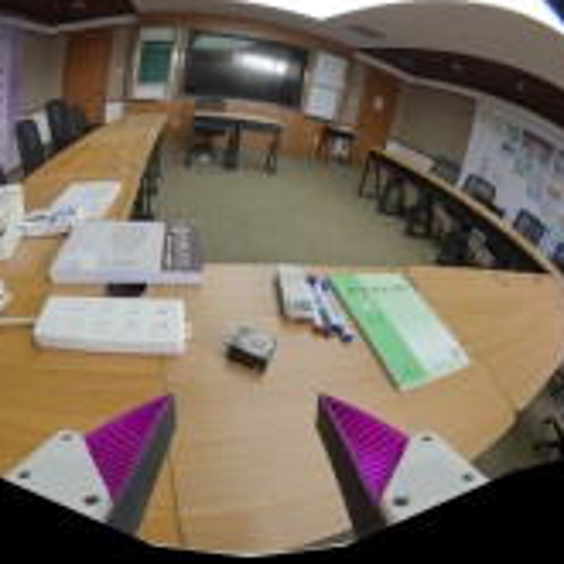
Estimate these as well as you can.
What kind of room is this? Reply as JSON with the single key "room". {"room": "meeting room"}
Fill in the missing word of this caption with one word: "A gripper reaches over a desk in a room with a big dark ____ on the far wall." Screen
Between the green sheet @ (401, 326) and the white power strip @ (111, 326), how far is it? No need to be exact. Measured point to point, the white power strip @ (111, 326) and the green sheet @ (401, 326) are 0.48 m apart.
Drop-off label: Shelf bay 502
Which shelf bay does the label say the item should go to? Shelf bay 502
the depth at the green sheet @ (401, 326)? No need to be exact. The depth of the green sheet @ (401, 326) is 0.52 m.
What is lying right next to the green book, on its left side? Some marker pens
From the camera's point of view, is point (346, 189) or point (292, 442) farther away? Given point (292, 442) and point (346, 189), the farther one from the lens is point (346, 189).
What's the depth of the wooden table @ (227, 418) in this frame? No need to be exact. The range from the camera to the wooden table @ (227, 418) is 0.32 m.
